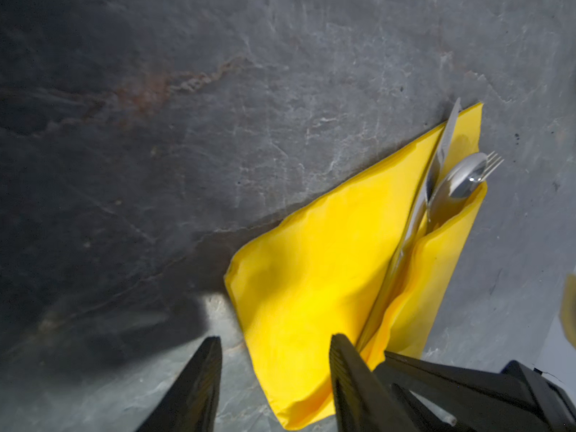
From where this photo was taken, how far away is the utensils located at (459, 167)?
15.4 cm.
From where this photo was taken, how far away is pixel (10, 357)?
6.7 cm.
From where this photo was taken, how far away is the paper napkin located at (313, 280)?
12.2 cm.
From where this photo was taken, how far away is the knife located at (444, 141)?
15.4 cm.
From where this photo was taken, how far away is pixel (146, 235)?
8.0 cm.
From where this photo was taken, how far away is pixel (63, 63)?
5.9 cm.
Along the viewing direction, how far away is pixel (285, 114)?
9.8 cm.
